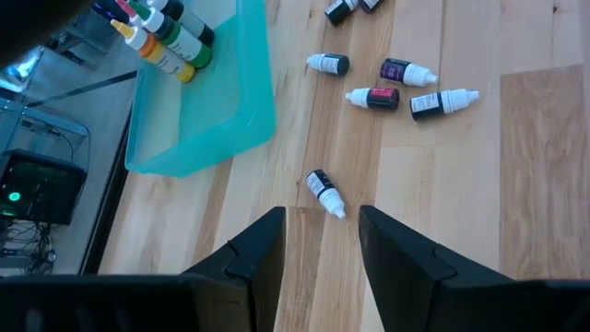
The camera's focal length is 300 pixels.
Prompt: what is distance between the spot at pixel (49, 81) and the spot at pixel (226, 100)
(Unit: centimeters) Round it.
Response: ~396 centimeters

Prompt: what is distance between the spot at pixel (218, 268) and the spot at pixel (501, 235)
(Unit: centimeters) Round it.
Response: ~21 centimeters

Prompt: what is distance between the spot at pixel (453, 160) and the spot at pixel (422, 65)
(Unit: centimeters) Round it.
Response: ~9 centimeters

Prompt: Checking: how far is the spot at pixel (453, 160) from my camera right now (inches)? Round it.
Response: ~9 inches

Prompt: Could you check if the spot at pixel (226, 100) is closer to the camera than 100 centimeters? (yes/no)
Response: Yes

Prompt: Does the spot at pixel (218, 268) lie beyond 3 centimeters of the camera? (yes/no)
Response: Yes

